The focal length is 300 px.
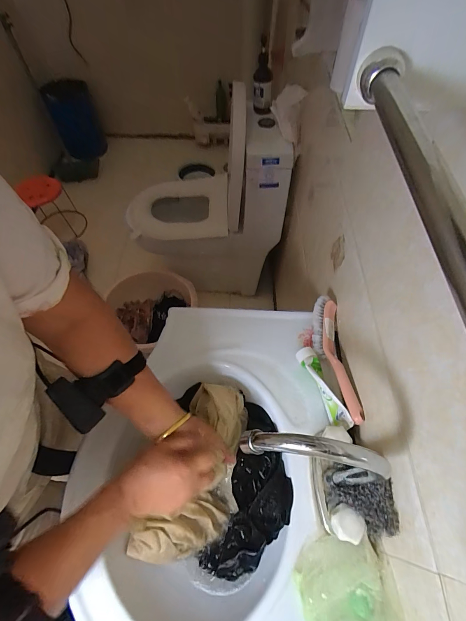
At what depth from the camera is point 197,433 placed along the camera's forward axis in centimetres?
40.2

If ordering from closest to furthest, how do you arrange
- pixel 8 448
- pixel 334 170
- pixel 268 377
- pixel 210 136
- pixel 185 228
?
pixel 8 448 → pixel 268 377 → pixel 334 170 → pixel 185 228 → pixel 210 136

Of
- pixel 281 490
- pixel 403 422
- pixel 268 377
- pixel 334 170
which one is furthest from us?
pixel 334 170

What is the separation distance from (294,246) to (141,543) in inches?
42.82

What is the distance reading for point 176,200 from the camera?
4.402 feet

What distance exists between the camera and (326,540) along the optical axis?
1.284 ft

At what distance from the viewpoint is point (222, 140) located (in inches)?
83.11

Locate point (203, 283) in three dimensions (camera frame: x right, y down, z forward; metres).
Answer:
(-0.144, -0.131, 1.490)

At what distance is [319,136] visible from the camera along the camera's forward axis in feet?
3.166

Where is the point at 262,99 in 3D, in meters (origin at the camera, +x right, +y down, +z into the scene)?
(0.097, -0.679, 0.987)

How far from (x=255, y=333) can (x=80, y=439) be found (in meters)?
0.339

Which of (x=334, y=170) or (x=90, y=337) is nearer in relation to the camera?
(x=90, y=337)

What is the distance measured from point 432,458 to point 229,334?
364 mm

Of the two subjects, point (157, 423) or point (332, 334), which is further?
point (332, 334)

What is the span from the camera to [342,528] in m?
0.360

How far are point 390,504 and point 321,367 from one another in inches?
9.13

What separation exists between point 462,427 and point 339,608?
0.290 meters

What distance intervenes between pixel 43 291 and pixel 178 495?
27.2cm

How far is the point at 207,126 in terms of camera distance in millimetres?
2110

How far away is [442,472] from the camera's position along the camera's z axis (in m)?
0.268

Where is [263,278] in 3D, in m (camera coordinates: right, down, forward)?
(0.151, -0.152, 1.440)

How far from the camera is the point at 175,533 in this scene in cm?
40.9

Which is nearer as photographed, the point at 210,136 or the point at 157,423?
the point at 157,423
